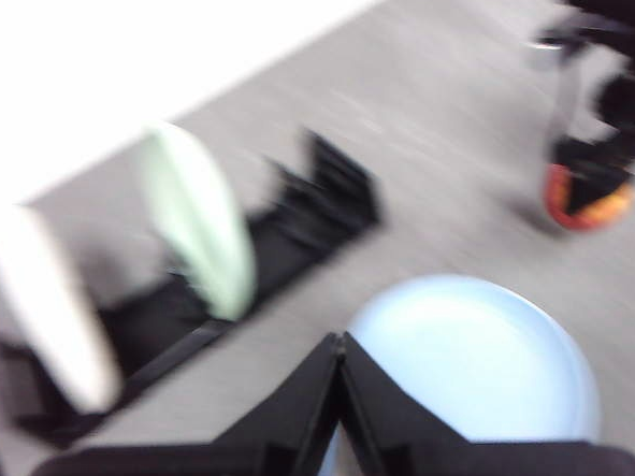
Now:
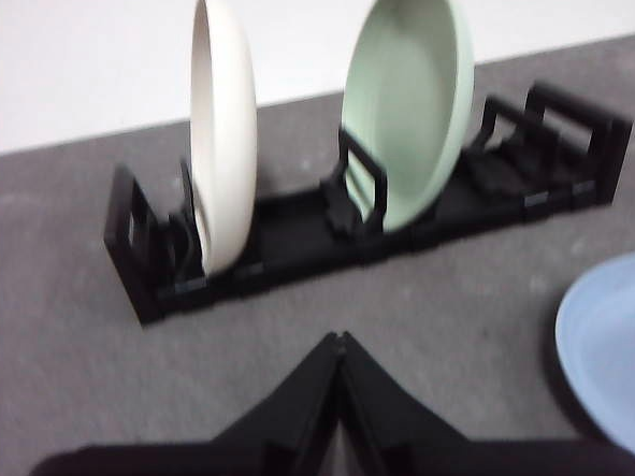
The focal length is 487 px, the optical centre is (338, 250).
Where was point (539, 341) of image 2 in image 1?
hidden
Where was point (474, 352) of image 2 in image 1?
hidden
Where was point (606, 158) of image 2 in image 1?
[371, 205]
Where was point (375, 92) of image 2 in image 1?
[181, 194]
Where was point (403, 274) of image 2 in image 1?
[244, 344]
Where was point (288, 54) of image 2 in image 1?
[99, 111]
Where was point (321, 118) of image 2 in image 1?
hidden
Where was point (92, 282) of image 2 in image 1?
[3, 423]
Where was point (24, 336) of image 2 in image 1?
out of view
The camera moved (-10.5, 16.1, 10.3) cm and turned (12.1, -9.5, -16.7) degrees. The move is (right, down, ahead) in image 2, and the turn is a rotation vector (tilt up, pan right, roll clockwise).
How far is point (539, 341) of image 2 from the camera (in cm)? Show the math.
Same point in image 1: hidden, so can't triangulate
Estimated depth ≈ 31.5 cm
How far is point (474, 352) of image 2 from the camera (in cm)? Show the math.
Same point in image 1: hidden, so can't triangulate
Estimated depth ≈ 31.2 cm
